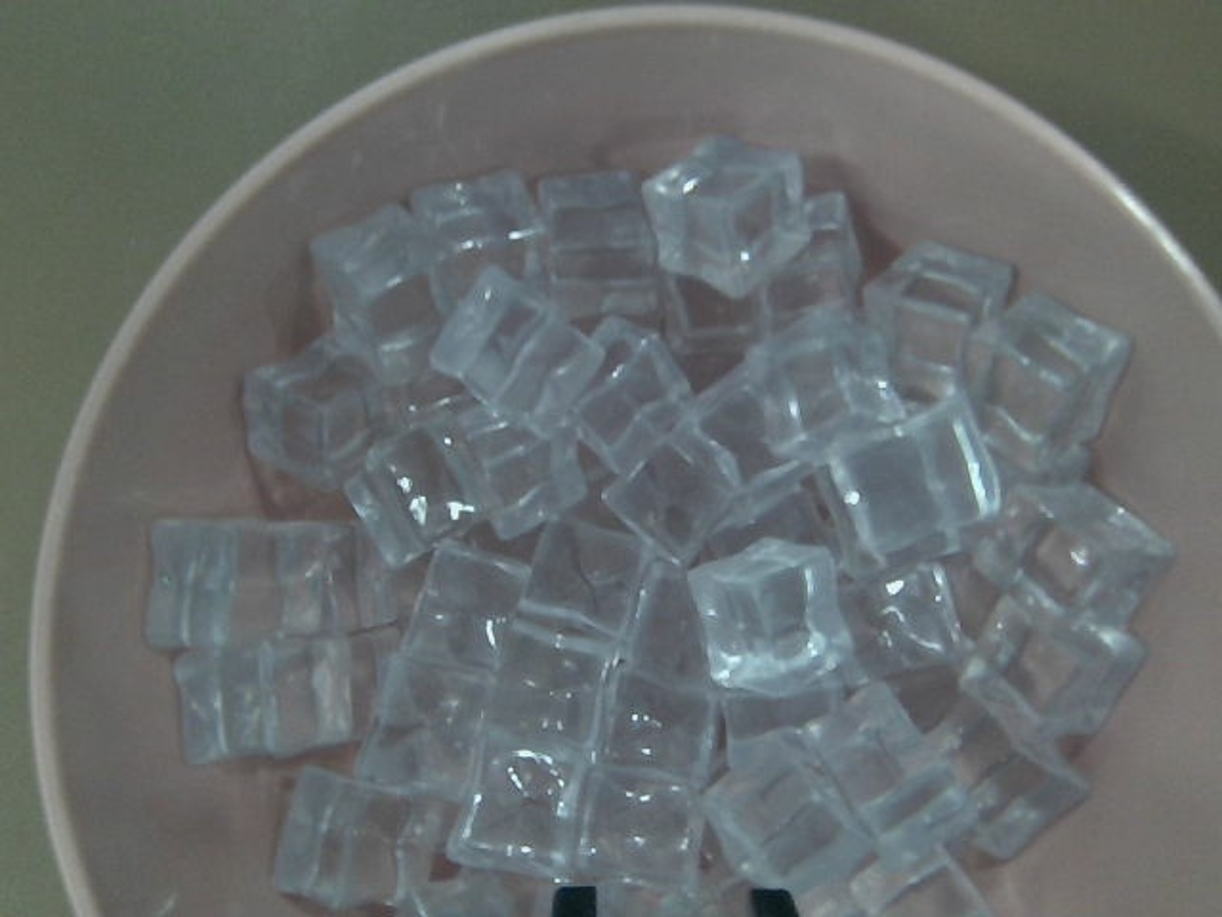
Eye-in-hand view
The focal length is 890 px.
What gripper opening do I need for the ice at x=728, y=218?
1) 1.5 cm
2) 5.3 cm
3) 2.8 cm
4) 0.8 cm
3
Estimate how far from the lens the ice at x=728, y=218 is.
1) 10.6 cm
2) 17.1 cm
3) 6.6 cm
2
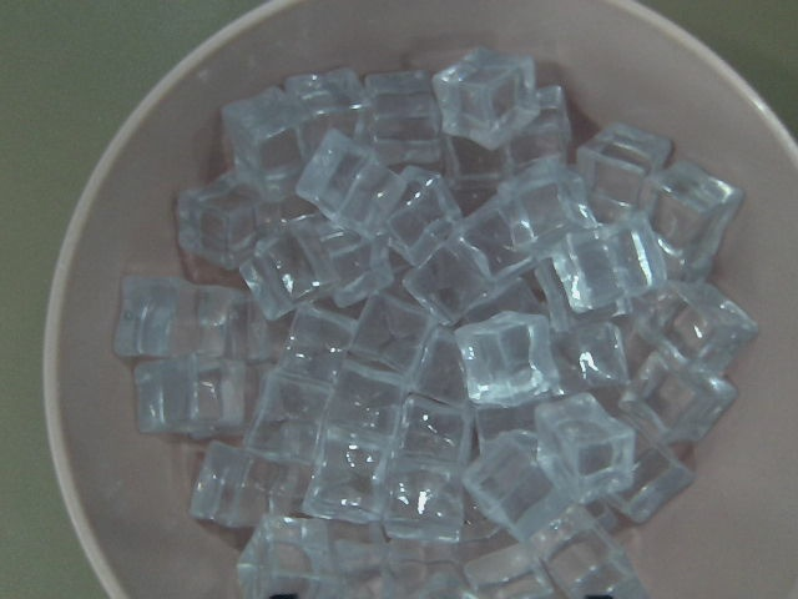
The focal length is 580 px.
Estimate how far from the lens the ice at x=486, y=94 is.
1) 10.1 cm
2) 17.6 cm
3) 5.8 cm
2
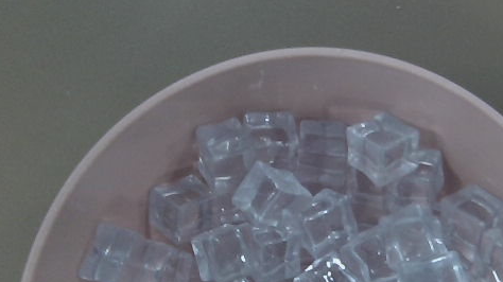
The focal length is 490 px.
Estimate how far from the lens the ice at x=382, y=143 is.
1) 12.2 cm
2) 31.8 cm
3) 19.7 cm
3
